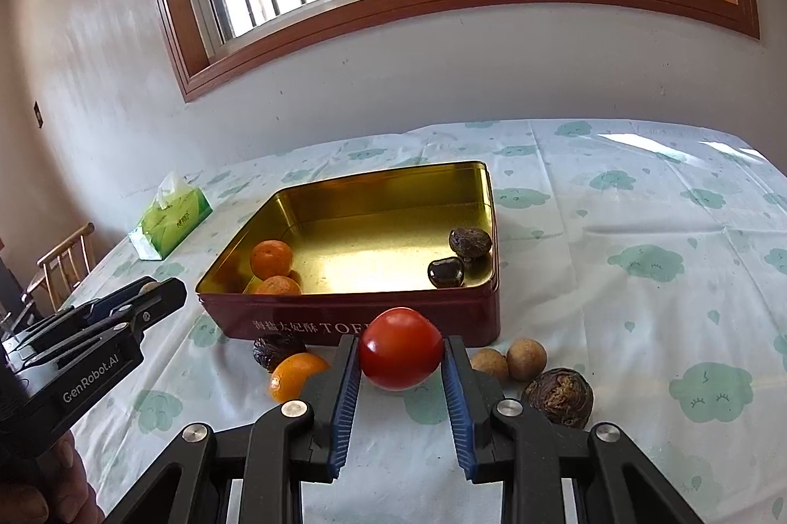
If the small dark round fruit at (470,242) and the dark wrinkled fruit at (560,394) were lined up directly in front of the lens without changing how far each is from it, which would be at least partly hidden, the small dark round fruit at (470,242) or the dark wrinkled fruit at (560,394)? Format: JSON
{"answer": "the small dark round fruit"}
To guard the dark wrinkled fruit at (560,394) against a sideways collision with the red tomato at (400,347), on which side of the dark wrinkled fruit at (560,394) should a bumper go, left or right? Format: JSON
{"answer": "left"}
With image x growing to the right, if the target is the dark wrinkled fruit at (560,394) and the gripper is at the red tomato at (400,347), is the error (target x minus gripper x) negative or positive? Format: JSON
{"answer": "positive"}
